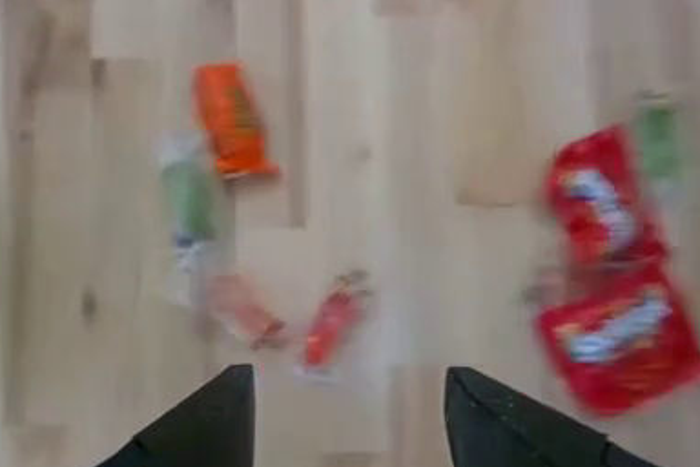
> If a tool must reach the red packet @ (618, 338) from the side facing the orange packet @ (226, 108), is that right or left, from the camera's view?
left
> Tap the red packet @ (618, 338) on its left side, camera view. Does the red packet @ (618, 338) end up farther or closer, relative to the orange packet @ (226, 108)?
farther
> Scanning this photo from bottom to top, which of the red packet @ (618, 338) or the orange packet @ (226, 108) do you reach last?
the orange packet
